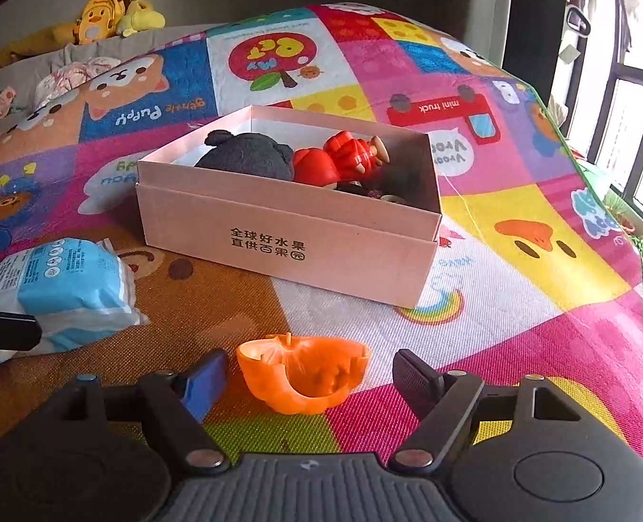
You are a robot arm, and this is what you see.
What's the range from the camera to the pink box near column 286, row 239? It's about 21.3 centimetres away.
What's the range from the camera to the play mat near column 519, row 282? It's about 25.5 centimetres away.
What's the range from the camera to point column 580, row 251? It's about 34.3 centimetres away.
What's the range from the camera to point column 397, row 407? It's about 16.3 centimetres away.
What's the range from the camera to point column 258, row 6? It's about 105.2 centimetres away.
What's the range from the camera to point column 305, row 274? It's about 22.5 centimetres away.
